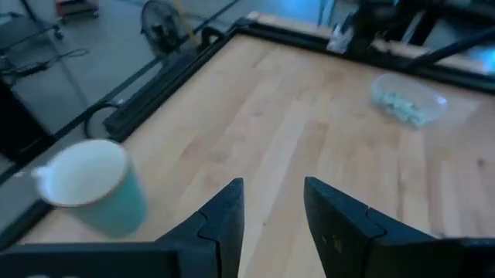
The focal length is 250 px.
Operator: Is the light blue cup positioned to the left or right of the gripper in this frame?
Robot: left
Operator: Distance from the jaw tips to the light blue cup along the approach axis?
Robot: 15.1 cm
